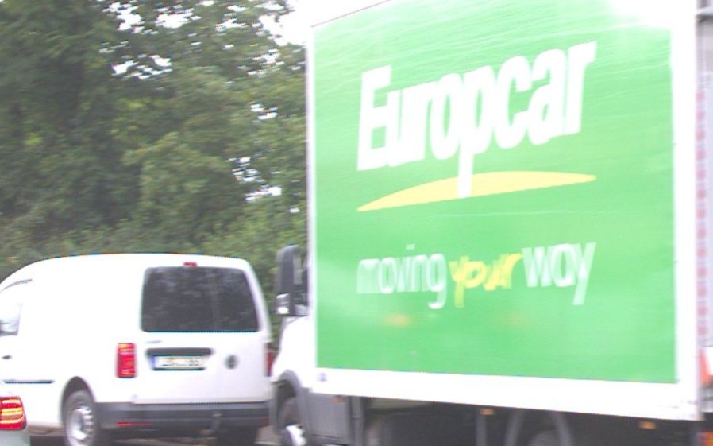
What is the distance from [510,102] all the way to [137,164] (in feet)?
62.9

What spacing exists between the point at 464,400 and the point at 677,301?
3.08 meters

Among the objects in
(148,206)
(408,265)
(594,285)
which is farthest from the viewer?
(148,206)

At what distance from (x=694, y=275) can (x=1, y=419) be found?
3.77 m

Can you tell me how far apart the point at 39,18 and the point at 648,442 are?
1885 centimetres

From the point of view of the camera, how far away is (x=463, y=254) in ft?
52.1

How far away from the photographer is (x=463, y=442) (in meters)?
17.7

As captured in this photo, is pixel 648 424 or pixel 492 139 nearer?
pixel 648 424

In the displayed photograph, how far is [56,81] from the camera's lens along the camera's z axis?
1326 inches

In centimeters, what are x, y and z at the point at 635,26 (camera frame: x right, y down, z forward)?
(139, -97, 1353)

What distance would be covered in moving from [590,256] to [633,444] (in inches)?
44.3

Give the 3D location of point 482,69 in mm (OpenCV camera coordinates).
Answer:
(720, -871, 15592)

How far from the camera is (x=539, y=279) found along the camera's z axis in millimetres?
14717

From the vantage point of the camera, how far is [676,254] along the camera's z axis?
12.9m

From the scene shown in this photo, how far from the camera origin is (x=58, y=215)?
3442cm

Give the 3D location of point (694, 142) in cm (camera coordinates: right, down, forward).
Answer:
(159, -38, 1273)

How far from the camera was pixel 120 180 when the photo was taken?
33.2 metres

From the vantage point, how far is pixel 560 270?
14410 mm

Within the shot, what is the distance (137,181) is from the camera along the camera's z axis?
33.2m

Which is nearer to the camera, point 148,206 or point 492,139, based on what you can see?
point 492,139

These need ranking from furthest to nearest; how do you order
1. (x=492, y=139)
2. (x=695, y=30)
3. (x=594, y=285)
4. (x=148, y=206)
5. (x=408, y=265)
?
(x=148, y=206) > (x=408, y=265) > (x=492, y=139) > (x=594, y=285) > (x=695, y=30)

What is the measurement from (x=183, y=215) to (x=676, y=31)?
20248 mm
